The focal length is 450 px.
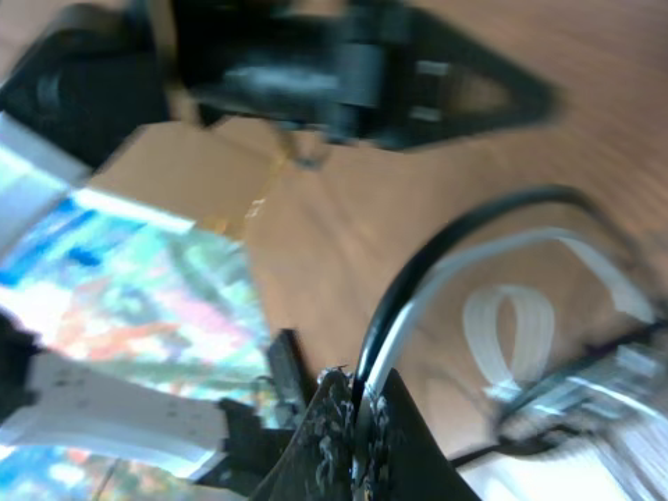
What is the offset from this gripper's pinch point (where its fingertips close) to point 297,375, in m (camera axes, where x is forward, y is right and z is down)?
(0.550, -0.056, 0.143)

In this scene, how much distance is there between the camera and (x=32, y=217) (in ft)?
0.803

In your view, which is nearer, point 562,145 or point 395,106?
point 395,106

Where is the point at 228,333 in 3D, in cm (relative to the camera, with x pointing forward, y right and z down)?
(119.8, -27.3, 21.7)

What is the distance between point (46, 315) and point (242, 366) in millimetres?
505

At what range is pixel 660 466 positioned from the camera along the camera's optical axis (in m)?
0.294

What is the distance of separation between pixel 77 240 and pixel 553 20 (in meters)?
0.899

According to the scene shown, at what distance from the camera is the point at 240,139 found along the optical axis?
0.904 m

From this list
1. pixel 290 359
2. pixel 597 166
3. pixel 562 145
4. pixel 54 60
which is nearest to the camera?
pixel 54 60

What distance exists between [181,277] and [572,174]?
87.1cm

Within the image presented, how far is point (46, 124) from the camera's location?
220 mm

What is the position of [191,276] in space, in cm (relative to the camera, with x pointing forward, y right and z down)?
(105.7, -32.7, 6.0)

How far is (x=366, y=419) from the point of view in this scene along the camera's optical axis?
0.077 m

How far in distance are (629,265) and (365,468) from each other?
363 mm

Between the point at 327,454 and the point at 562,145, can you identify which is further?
the point at 562,145

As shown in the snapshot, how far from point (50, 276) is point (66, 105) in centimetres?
86.6

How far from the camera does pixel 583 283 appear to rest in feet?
1.215

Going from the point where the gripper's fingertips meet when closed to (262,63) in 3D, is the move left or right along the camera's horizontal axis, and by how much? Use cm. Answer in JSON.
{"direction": "left", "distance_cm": 4.0}

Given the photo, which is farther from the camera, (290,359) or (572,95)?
(290,359)

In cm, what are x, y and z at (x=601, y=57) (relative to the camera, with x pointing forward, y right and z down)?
(41.3, 25.5, -18.3)

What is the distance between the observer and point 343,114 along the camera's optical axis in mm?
203

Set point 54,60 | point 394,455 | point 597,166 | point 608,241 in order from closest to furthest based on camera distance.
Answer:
point 394,455 → point 54,60 → point 608,241 → point 597,166

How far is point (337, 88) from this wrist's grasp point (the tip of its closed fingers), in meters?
0.151

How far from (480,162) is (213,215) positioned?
0.638m

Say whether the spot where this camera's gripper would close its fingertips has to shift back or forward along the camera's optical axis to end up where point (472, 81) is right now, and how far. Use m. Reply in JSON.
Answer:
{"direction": "forward", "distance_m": 0.115}

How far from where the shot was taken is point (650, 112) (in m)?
0.363

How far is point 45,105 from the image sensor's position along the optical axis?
0.706 ft
